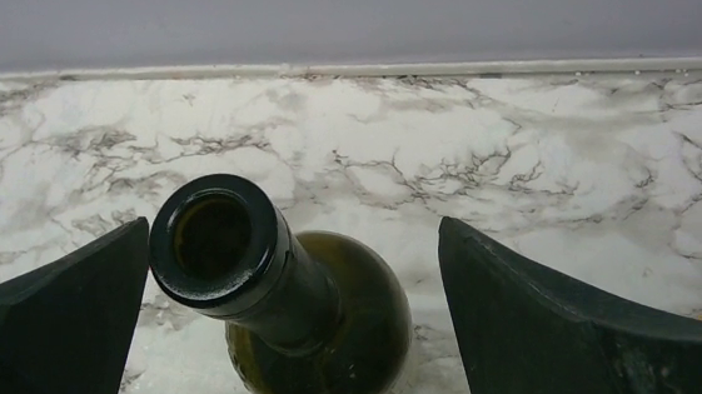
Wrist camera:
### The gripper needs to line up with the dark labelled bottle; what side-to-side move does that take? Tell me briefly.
About 0.7 centimeters right.

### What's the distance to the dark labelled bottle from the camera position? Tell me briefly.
Approximately 14.3 centimeters.

